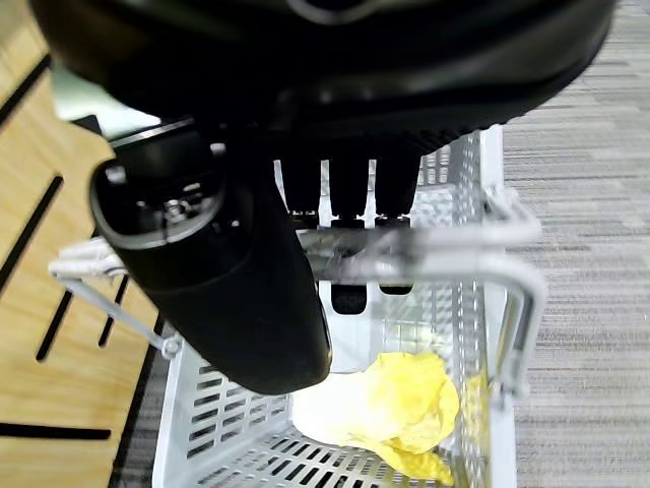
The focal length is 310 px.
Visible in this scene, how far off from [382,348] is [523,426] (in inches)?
13.60

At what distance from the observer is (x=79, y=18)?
4.2cm

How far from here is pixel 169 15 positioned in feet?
0.135

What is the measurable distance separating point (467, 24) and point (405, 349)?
402 millimetres

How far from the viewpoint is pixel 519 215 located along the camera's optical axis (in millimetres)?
122

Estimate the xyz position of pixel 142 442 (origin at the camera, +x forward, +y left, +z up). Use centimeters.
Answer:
(58.4, 34.7, -36.3)

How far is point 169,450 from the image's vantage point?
26.8cm

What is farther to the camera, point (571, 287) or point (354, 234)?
point (571, 287)

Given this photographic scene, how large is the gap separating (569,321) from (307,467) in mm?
606

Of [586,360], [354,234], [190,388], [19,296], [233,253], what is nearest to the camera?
[233,253]

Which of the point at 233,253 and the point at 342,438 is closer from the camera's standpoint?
the point at 233,253

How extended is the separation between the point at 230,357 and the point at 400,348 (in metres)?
0.359

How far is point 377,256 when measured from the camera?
9.6cm

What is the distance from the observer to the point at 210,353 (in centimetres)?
8.0

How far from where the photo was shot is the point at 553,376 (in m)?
0.565

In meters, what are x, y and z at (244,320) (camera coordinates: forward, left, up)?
(0.071, 0.019, -0.016)

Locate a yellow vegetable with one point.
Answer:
(390, 406)

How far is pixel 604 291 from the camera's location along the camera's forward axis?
2.103 feet
